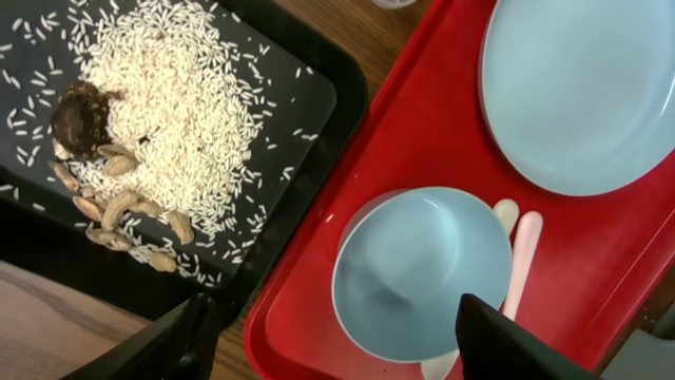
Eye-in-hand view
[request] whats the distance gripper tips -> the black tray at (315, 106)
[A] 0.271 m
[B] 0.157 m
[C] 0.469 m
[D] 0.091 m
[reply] [B] 0.157 m
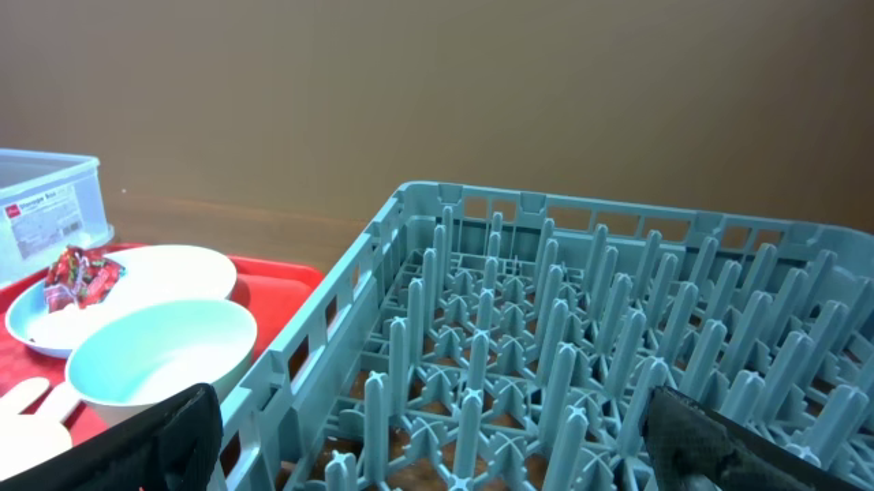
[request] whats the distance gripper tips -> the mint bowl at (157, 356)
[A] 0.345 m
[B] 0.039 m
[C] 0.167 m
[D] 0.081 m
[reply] [A] 0.345 m
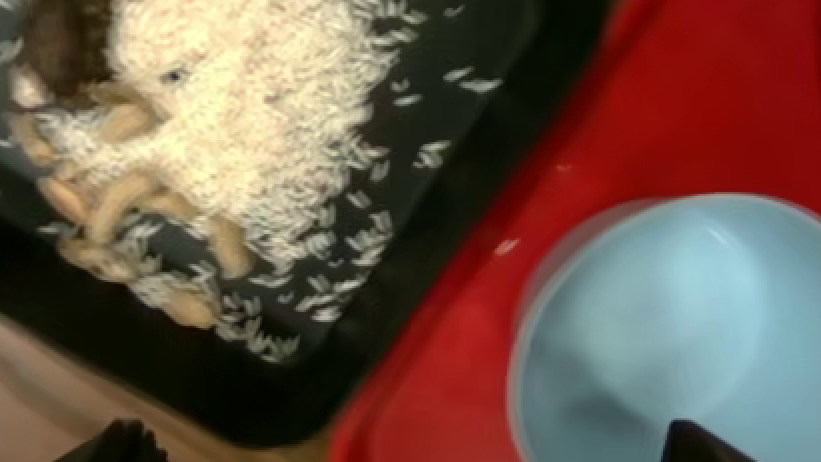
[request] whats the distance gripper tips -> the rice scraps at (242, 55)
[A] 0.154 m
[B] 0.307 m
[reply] [A] 0.154 m
